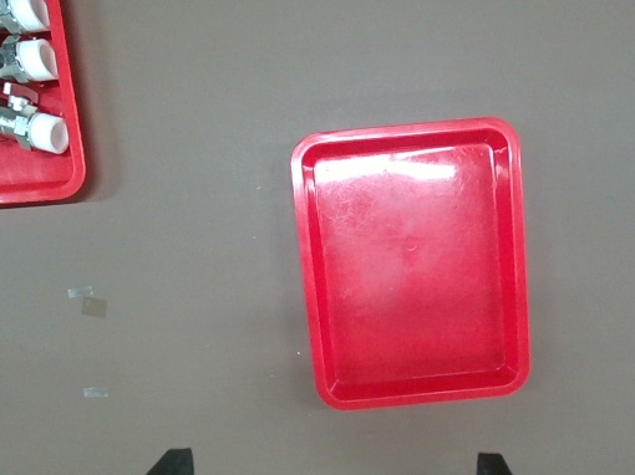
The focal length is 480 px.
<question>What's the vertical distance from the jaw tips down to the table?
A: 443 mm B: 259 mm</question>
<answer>A: 443 mm</answer>
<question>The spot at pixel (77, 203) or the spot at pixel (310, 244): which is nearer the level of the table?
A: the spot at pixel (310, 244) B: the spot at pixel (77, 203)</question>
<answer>B: the spot at pixel (77, 203)</answer>
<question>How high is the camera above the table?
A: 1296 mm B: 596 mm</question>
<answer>B: 596 mm</answer>
